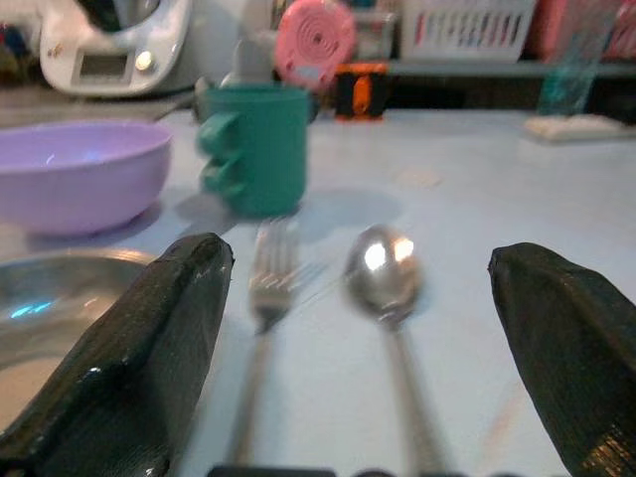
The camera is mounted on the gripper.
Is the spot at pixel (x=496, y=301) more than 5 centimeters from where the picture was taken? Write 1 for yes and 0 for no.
1
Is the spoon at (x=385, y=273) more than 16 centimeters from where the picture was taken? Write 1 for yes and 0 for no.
1
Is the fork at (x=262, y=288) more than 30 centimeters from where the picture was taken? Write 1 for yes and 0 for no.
0
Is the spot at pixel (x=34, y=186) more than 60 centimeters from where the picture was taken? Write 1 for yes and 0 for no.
0
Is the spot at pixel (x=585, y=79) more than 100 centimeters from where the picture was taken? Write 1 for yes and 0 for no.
0
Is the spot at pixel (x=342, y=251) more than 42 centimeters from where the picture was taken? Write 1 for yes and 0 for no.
0
